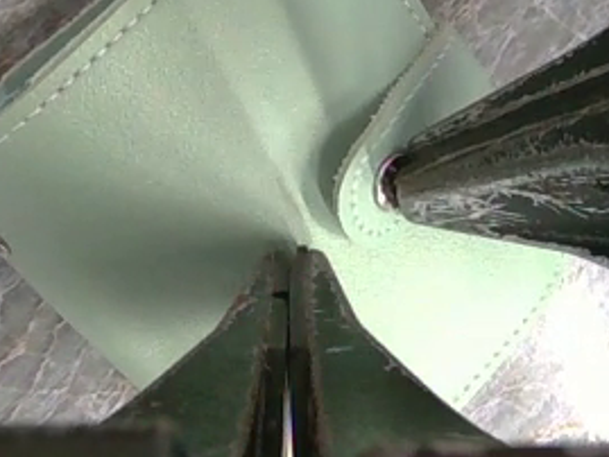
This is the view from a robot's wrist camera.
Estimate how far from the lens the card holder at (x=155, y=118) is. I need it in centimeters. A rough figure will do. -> 13 centimeters
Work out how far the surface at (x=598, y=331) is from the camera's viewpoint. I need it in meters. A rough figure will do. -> 0.22 meters
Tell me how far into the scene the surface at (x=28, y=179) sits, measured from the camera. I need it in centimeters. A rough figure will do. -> 13 centimeters
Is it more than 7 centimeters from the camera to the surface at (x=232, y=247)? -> yep
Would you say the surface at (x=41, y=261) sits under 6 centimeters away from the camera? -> nope
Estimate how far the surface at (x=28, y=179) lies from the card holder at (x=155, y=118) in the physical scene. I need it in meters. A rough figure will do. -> 0.02 meters
